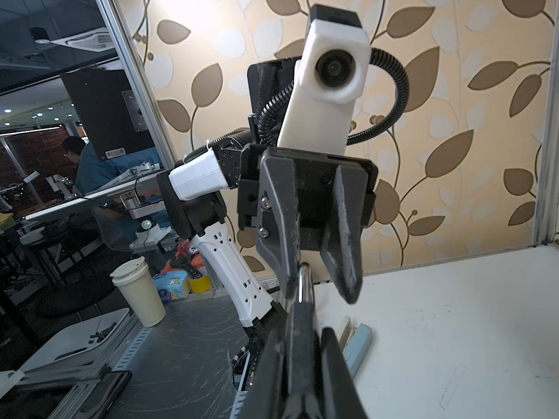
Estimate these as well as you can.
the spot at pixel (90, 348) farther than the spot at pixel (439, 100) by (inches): 21.1
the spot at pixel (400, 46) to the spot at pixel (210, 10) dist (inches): 18.4
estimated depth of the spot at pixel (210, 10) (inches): 24.0
